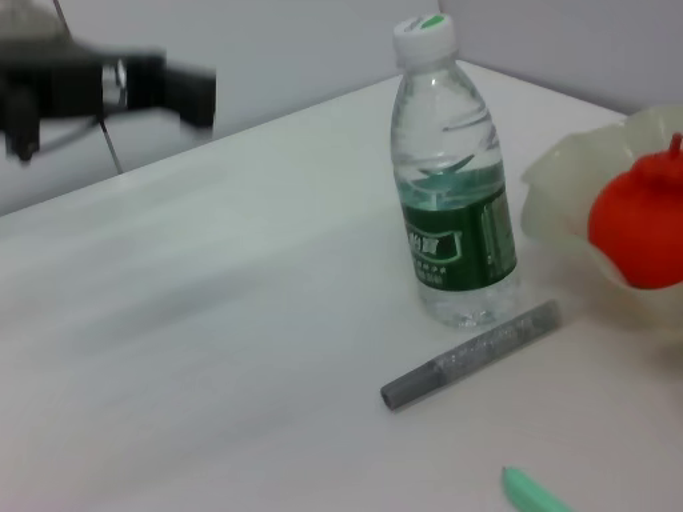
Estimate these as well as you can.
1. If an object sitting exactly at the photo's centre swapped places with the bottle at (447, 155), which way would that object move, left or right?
Right.
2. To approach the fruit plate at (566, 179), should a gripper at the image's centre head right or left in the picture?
Right.
